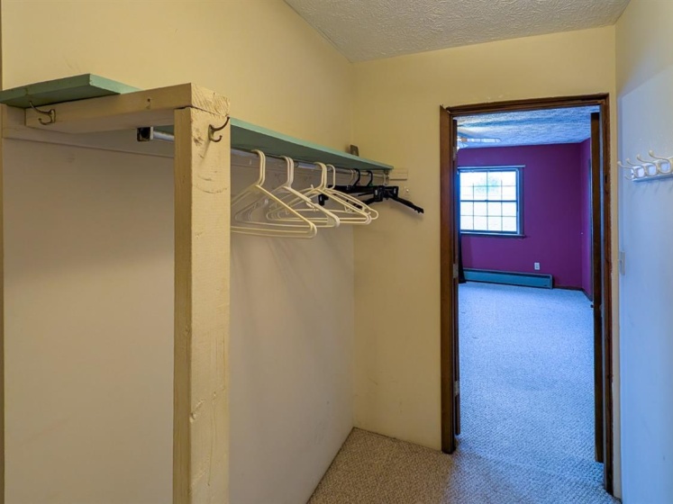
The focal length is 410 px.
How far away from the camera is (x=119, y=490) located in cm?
103

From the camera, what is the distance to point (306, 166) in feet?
5.57

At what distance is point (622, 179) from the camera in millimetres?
2034

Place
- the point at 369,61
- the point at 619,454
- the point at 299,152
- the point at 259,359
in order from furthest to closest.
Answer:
the point at 369,61
the point at 619,454
the point at 259,359
the point at 299,152

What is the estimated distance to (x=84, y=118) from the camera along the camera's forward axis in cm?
71

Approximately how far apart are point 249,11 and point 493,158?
21.7 ft

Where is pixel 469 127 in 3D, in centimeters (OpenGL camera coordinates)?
(159, 150, -499)

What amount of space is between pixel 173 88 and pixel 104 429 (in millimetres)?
858

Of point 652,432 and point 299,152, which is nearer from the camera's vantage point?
point 299,152

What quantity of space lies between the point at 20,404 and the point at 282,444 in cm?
122

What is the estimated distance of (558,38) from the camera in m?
2.20

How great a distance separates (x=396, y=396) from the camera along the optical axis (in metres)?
2.59

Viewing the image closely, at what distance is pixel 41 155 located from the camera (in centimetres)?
84

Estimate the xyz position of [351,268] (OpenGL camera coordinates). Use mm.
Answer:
(93, -106, -2625)

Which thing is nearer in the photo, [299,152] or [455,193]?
[299,152]

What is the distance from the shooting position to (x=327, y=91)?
224 centimetres

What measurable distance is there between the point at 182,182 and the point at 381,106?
7.04ft

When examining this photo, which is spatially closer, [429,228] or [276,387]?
[276,387]

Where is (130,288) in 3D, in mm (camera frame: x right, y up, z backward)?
(-546, -96, -1060)

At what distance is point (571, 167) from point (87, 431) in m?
7.55

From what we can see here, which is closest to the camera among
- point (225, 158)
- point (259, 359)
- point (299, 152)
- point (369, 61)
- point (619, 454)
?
point (225, 158)

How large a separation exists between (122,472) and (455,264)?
6.48 feet

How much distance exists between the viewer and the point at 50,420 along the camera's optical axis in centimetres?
87
